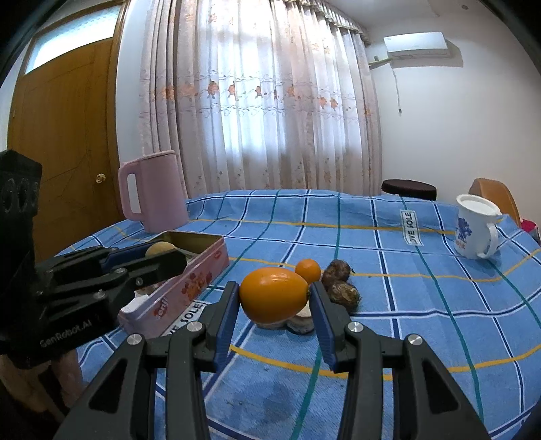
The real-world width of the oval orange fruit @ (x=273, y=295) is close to 0.037 m.
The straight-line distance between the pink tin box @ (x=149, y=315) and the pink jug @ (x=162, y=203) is 0.394 m.
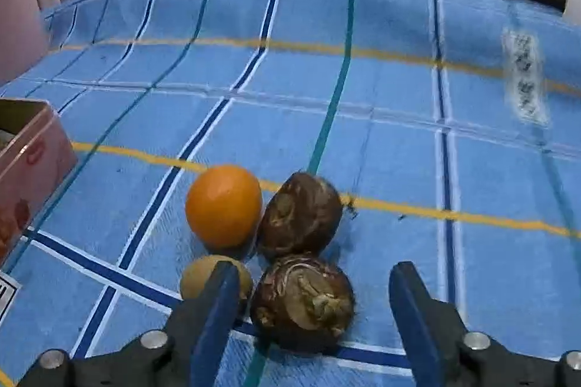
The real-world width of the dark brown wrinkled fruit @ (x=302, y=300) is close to 0.037 m.
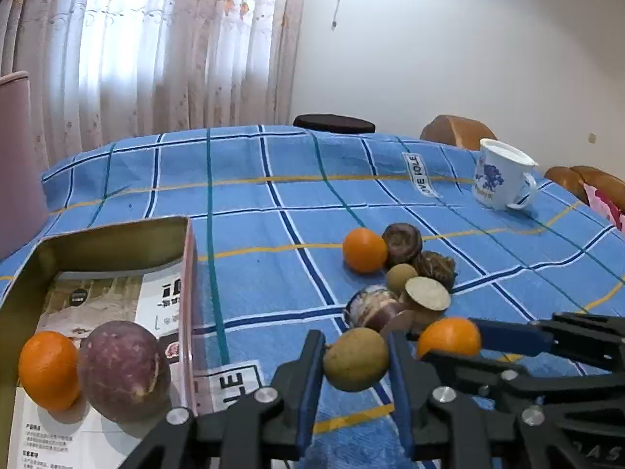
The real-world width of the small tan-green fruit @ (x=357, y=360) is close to 0.027 m.
